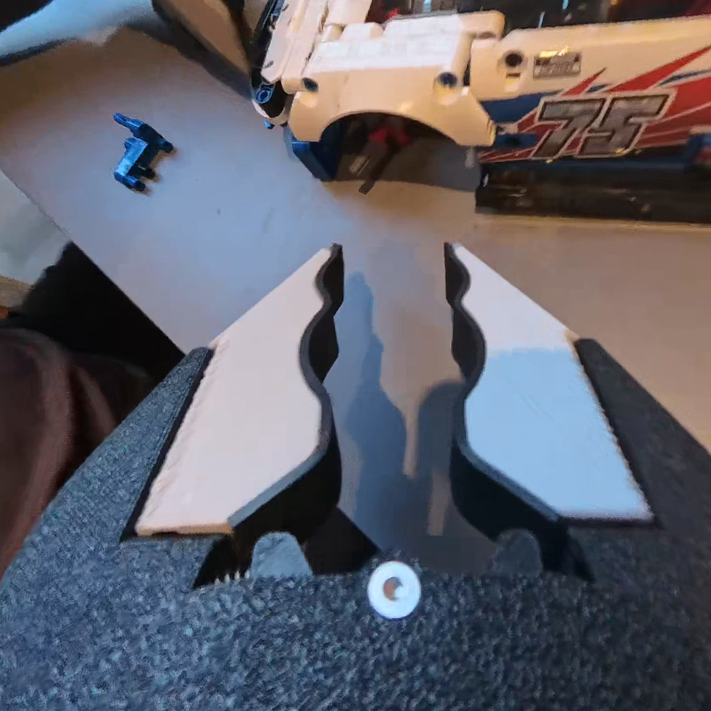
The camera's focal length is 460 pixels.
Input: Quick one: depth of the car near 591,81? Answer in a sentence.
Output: Seen from the camera, the car near 591,81 lies at a depth of 4.1 inches.
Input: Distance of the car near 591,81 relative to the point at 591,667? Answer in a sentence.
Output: The segment joining the point at 591,667 and the car near 591,81 has a length of 4.8 inches.
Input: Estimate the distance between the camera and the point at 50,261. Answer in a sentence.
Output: By my estimate, the point at 50,261 is 52.3 inches from the camera.
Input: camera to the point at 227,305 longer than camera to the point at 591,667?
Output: Yes
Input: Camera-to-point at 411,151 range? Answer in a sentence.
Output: In camera coordinates, the point at 411,151 has a depth of 7.0 inches.
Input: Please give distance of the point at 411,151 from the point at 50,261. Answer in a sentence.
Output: The straight-line distance between the point at 411,151 and the point at 50,261 is 56.9 inches.
